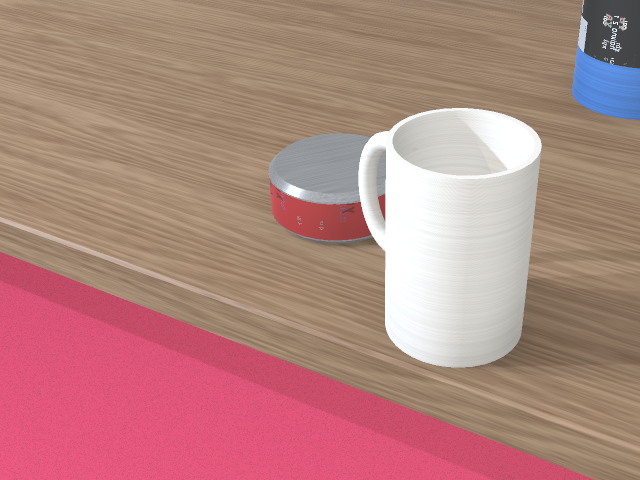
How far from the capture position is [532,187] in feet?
1.396

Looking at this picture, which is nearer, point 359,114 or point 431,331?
point 431,331

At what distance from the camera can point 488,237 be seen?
1.387 feet

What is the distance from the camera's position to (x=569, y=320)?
1.614 feet

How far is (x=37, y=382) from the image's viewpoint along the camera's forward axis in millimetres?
1728

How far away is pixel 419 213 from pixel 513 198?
1.67 inches

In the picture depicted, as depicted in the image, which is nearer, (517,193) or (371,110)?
(517,193)

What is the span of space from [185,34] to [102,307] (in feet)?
3.768

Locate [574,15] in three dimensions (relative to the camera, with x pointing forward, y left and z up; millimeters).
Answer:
(870, -237, 209)

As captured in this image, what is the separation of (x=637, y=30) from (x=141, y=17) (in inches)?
18.69

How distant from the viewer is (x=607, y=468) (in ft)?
1.409

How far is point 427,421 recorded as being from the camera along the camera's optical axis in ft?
5.280

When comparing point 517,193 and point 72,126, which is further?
point 72,126

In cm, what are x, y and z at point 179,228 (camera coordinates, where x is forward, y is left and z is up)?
(58.1, 8.8, 0.7)

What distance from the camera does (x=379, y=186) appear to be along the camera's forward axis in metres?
0.548

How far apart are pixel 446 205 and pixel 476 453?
3.954ft

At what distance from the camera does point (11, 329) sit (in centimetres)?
186.4

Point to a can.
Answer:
(323, 188)
